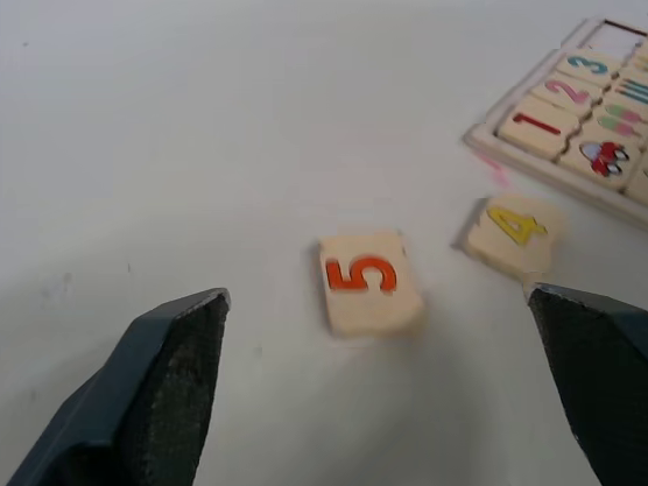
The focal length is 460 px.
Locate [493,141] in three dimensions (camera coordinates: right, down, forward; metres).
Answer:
(0.073, -0.044, 0.196)

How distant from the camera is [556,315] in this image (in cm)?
9.1

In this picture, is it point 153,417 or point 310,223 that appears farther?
point 310,223

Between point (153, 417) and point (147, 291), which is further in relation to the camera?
point (147, 291)

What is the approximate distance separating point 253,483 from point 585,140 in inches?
7.47

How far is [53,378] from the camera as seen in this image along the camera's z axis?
11.6 centimetres

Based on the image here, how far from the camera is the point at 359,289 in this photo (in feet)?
0.449

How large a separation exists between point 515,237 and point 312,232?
0.230ft

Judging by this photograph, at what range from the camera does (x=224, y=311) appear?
0.099 metres

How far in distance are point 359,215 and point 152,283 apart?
72 millimetres

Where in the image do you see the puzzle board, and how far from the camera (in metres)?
(617, 126), 0.208 metres

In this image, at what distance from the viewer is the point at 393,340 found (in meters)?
0.130

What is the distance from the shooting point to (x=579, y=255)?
0.158 meters

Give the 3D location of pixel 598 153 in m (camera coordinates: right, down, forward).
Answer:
(0.117, -0.038, 0.192)

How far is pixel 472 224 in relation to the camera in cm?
16.5

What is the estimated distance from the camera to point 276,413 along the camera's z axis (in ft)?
0.371

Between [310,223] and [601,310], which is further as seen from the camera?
[310,223]

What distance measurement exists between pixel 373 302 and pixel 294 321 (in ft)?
0.078
